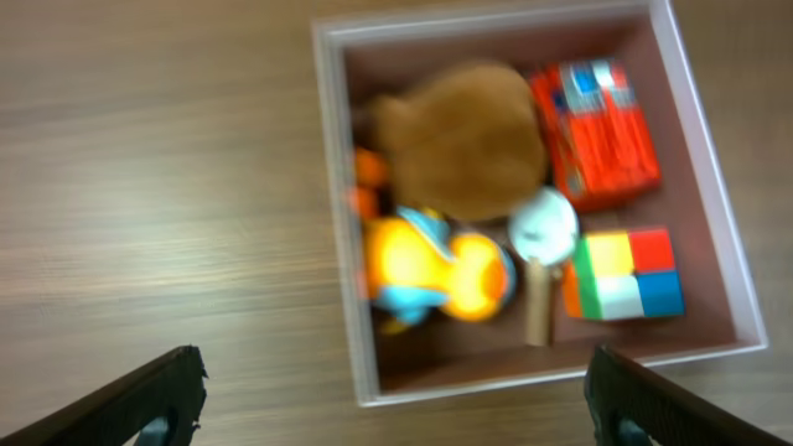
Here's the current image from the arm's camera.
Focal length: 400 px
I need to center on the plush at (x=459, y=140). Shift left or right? Pretty sure it's right.
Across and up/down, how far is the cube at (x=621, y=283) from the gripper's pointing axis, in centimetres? To line the gripper up with the cube at (x=621, y=283) in its own frame, it should move 12.9 centimeters right and 5.9 centimeters down.
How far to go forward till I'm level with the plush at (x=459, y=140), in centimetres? 14.4 centimeters in the pointing direction.
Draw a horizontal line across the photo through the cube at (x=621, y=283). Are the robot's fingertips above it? No.
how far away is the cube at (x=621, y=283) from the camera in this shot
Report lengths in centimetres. Around 22.9 centimeters.
